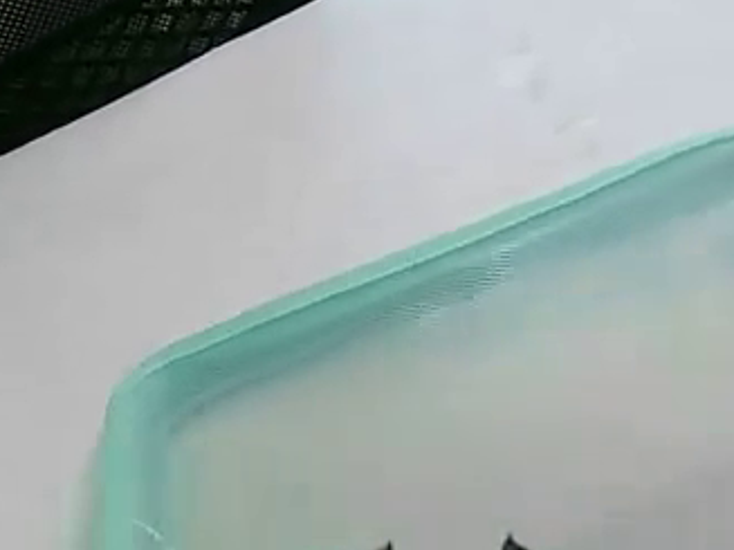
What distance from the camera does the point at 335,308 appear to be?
0.312 meters

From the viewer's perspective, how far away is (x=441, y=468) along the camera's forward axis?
26.7 centimetres

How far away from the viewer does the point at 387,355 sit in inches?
11.95

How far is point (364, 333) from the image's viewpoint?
0.311 m
